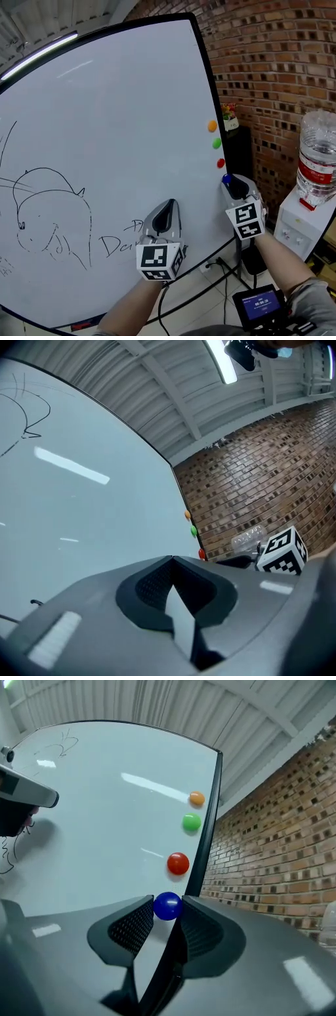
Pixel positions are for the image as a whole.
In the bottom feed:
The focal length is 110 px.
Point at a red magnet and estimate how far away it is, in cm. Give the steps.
Position in the image: (179, 864)
Opposite edges: (178, 852), (178, 875)
Span in pixels = 875 − 852 = 23 px
Real span ≈ 2.9 cm
Depth = focal length × real span / span in pixels = 110 × 2.9 / 23 = 13.9 cm
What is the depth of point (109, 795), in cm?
15.8
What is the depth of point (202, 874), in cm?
14.7
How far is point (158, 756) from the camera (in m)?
0.22
